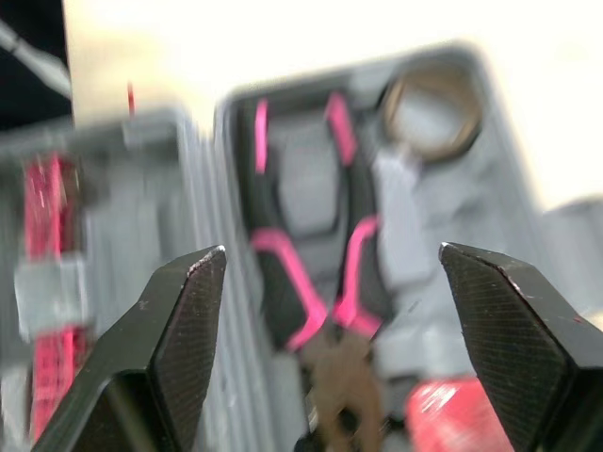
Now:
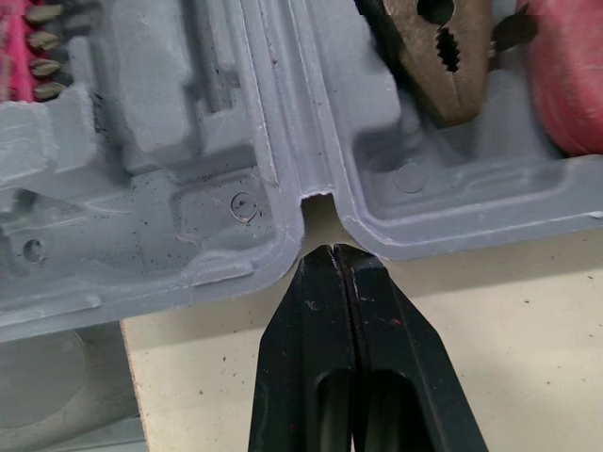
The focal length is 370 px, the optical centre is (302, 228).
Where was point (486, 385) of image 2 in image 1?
out of view
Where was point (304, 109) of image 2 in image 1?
out of view
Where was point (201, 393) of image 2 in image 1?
out of view
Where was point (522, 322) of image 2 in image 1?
out of view
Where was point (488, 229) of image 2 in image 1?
out of view
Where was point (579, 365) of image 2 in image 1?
out of view
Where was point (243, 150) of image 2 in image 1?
out of view
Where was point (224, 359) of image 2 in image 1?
out of view
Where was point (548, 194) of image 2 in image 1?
out of view
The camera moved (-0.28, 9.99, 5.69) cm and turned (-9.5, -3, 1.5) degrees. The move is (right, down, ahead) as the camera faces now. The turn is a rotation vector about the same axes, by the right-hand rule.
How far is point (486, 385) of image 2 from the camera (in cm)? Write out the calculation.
In image 1: out of view, so can't triangulate
Depth by eye ≈ 9.4 cm
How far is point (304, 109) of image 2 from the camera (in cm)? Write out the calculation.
In image 1: out of view, so can't triangulate
Depth by eye ≈ 8.8 cm
